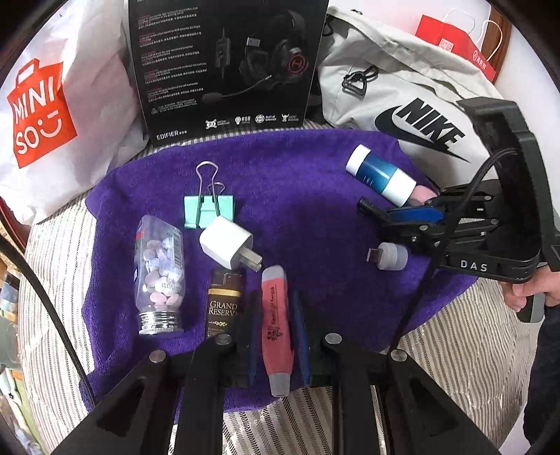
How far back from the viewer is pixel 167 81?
161mm

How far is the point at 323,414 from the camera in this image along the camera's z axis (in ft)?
0.373

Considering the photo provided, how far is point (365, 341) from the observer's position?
0.138 meters

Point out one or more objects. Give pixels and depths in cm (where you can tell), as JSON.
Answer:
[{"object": "Grand Reserve bar", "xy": [224, 305], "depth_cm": 13.4}, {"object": "white MINISO bag", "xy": [45, 105]}, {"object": "white charger", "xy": [225, 241], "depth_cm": 14.0}, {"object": "mint binder clip", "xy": [208, 210], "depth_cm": 16.5}, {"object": "pill bottle", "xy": [159, 272], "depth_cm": 12.0}, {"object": "black headset box", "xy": [227, 62], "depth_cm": 16.7}]

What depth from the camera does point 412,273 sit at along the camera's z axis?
0.172 meters

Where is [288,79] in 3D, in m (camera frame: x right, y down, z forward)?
(0.014, -0.197, 0.205)

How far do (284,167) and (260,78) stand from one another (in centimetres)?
11.6

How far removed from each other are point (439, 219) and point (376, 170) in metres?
0.082

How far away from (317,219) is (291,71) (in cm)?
18.3

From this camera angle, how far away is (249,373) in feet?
0.222

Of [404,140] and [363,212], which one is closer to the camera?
[363,212]

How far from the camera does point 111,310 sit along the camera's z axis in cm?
10.8

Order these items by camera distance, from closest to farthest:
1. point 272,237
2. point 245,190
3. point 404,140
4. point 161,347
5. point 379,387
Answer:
point 379,387 → point 161,347 → point 272,237 → point 245,190 → point 404,140

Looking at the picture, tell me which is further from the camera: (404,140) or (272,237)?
(404,140)

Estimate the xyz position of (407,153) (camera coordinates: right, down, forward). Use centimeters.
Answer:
(17.7, -12.2, 23.4)

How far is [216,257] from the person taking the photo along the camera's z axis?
0.142 m

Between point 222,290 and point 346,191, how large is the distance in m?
0.155

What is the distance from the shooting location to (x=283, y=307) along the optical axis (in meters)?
0.118
